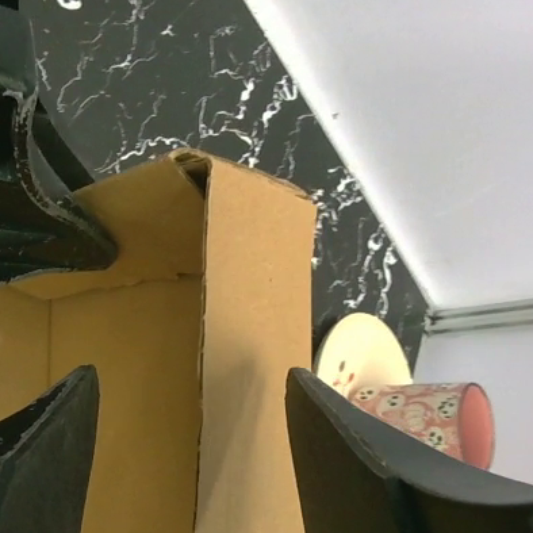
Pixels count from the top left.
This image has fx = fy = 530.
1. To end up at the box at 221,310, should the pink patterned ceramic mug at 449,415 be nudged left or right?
left
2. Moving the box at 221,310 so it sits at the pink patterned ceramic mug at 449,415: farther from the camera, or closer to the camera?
farther
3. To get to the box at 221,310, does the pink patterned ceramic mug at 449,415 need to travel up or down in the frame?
up
